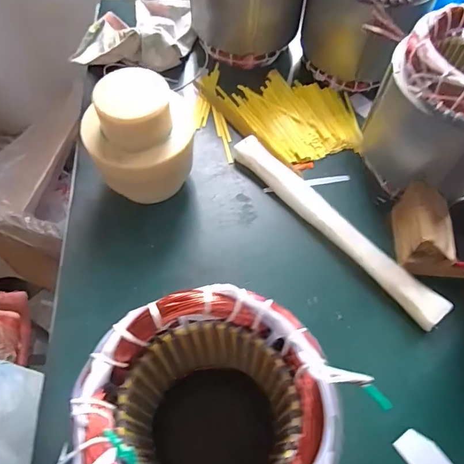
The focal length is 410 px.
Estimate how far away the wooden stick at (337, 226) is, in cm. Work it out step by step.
Edge pixels: (240, 140), (441, 320)
Actual size ≈ 31.0 cm
Size in pixels = √((441 − 240)² + (320 − 140)²) = 270 px
Distance = focal length × actual size ÷ size in pixels = 410 × 31.0 ÷ 270 = 47.1 cm
